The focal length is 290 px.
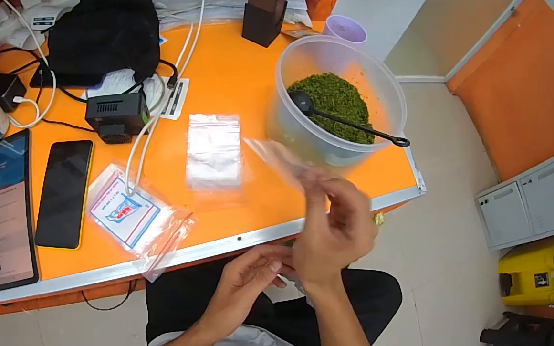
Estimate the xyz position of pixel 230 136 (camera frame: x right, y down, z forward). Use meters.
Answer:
(-0.065, -0.052, 0.414)

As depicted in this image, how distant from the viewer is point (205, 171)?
15.10 inches

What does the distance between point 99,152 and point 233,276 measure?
0.845 ft

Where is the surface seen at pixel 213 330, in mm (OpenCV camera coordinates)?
(-71, 187, 306)

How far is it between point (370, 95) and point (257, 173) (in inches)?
8.07

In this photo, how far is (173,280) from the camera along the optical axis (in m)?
0.535

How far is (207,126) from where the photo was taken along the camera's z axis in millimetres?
412

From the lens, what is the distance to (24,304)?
745 mm

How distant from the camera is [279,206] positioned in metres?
0.394

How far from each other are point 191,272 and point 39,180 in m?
0.338

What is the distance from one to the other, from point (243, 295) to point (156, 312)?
0.332m

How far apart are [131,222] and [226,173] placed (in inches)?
5.55

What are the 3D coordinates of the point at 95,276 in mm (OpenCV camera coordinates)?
(-230, 129, 305)

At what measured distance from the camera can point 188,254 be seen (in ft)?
1.121

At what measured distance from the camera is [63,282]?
0.290 meters

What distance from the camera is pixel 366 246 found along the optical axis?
25.3 cm

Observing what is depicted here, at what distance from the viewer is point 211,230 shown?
359 mm

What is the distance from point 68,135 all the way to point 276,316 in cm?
63.5
